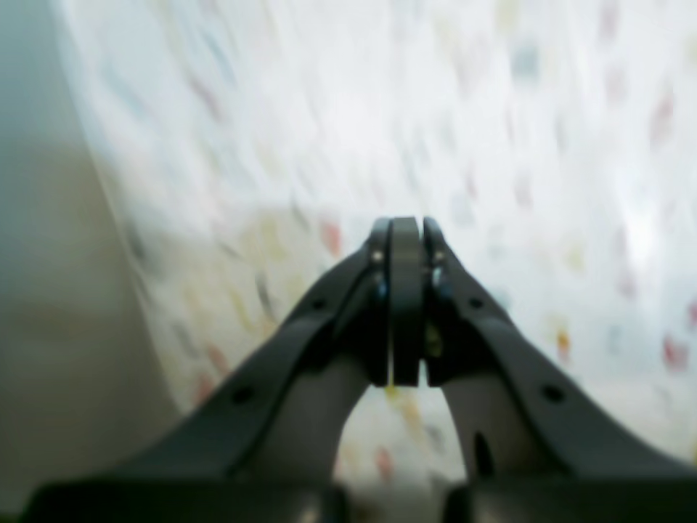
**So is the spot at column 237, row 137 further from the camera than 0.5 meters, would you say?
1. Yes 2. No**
2.

